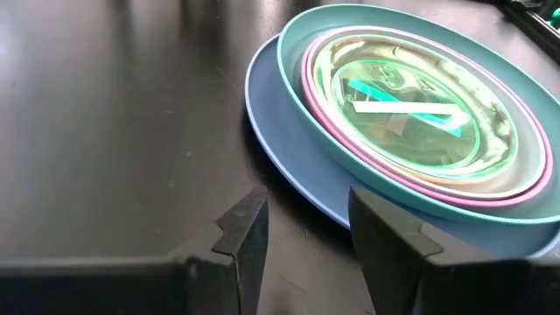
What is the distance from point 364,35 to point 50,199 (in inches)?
10.68

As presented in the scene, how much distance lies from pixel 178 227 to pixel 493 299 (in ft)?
0.50

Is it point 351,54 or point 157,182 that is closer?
point 157,182

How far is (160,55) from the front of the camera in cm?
25.7

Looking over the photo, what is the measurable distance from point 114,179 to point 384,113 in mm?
200

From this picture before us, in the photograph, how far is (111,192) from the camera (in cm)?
16.9

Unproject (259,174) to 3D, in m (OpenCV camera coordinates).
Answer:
(-0.014, 0.011, 0.197)

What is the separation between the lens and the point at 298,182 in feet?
0.61

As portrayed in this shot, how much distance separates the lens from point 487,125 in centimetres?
23.7

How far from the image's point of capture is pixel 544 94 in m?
0.27

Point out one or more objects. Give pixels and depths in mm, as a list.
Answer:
- blue plate (290, 166): 194 mm
- translucent green plate (412, 110): 237 mm
- teal plate (302, 109): 193 mm

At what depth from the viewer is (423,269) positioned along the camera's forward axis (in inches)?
2.38

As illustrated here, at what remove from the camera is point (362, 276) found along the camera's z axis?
0.544 feet

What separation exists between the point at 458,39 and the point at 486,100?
0.09m

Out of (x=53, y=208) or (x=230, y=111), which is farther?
(x=230, y=111)

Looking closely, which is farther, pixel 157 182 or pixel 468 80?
pixel 468 80

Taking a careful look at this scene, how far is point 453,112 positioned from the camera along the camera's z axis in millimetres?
246

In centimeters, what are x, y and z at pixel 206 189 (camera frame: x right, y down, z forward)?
(-4.7, 2.0, 18.2)
